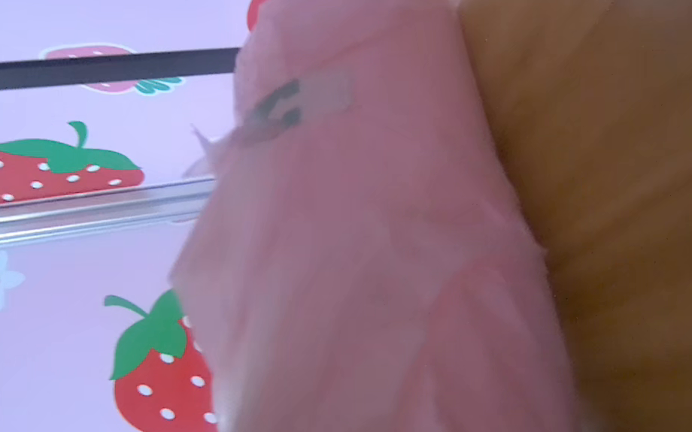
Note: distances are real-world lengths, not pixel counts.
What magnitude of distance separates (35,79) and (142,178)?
0.209m

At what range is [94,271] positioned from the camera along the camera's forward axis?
2.120 feet

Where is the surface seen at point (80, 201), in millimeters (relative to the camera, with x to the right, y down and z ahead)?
(-309, -16, 639)

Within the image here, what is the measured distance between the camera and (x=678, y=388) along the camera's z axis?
65mm

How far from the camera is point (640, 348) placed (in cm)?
7.1

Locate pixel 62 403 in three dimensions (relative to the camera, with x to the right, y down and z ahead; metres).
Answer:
(-0.310, 0.194, 0.605)

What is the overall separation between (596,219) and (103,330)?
64.9 centimetres

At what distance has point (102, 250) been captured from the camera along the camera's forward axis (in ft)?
2.144

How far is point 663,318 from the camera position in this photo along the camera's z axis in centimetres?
6.6

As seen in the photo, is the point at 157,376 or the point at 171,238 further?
the point at 171,238

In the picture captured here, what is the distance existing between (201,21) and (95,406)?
43.3 centimetres

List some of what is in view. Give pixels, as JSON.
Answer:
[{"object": "pale pink roll", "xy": [376, 274]}]

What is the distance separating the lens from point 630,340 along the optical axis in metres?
0.073

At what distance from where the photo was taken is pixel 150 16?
38.1 cm

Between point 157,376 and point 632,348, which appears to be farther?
point 157,376

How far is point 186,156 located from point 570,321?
0.560 m

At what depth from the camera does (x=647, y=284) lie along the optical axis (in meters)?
0.068
